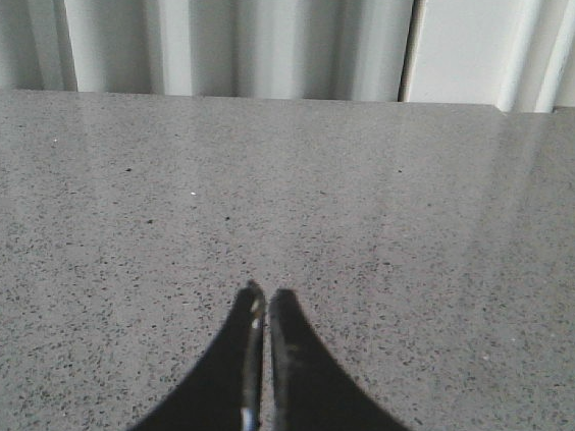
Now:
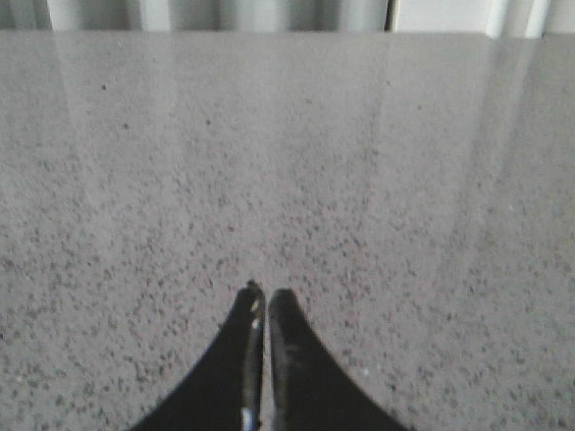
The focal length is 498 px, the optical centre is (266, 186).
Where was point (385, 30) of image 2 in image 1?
[398, 101]
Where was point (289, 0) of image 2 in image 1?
[305, 71]
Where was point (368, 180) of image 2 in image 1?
[377, 297]
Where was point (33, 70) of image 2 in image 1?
[61, 147]
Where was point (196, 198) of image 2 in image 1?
[214, 314]
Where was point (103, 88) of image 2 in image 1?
[127, 170]
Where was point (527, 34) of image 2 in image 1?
[537, 109]
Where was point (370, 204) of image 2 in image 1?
[379, 328]
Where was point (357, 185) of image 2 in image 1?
[367, 303]
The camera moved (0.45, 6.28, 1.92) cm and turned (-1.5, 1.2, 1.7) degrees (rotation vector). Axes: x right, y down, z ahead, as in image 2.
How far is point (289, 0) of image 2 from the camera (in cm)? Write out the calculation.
Same point in image 1: (305, 71)
Lens distortion: small
Corrected for the turn = (305, 71) rotated by (1.5, -1.2, -1.7) degrees = (291, 56)
Disparity in y = 56 - 0 = 56 px
Pixels from centre = 56 - 186 = -130 px
Depth = (focal length * move down - pixels from centre * move ahead) / disparity = (498 * 6.28 - (-130) * 1.92) / 56 = (3127.44 - (-249.6)) / 56 = 3377.04 / 56 = 60.3 cm
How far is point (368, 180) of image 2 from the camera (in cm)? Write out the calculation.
Same point in image 1: (377, 297)
Lens distortion: small
Corrected for the turn = (377, 297) rotated by (1.5, -1.2, -1.7) degrees = (369, 280)
Disparity in y = 280 - 180 = 100 px
Pixels from centre = 280 - 186 = 94 px
Depth = (focal length * move down - pixels from centre * move ahead) / disparity = (498 * 6.28 - 94 * 1.92) / 100 = (3127.44 - 180.48) / 100 = 2946.96 / 100 = 29.5 cm
